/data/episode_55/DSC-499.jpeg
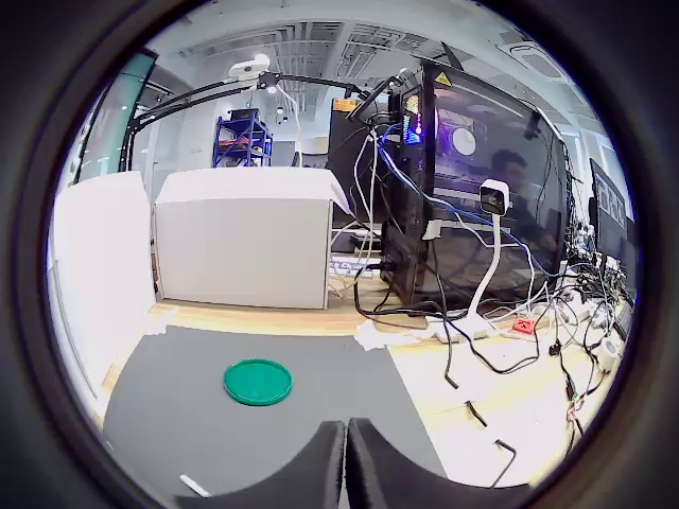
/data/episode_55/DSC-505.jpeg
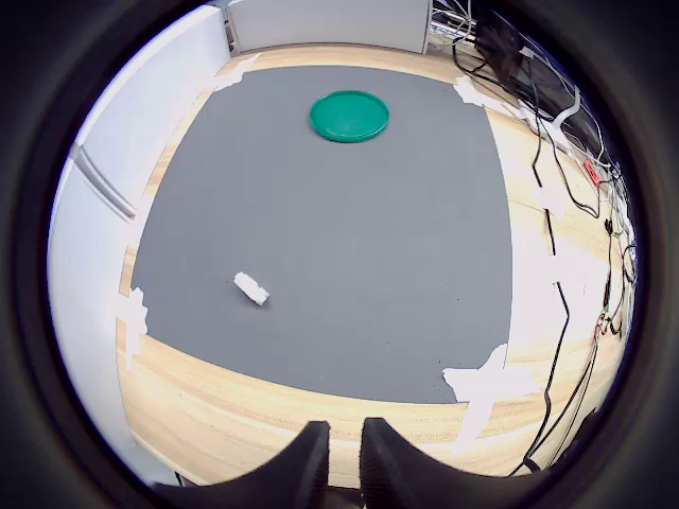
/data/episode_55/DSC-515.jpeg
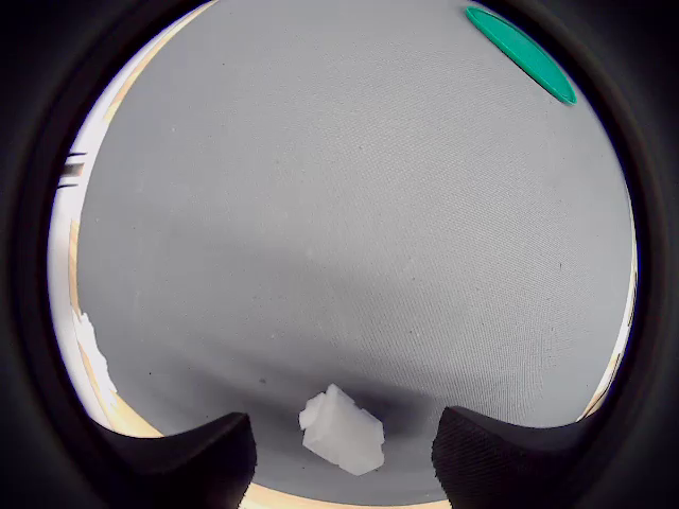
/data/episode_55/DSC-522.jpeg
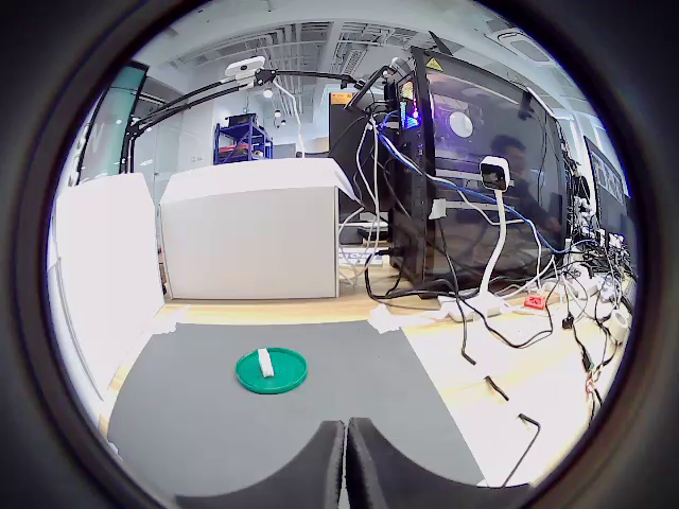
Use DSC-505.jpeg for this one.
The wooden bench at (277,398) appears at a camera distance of 0.216 metres.
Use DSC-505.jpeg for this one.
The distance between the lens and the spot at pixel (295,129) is 0.286 metres.
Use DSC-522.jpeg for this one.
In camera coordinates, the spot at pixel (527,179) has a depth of 0.470 metres.
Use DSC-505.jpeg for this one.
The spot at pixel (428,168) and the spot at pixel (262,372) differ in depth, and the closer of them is the spot at pixel (262,372).
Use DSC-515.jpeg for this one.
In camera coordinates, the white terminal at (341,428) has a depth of 0.069 metres.
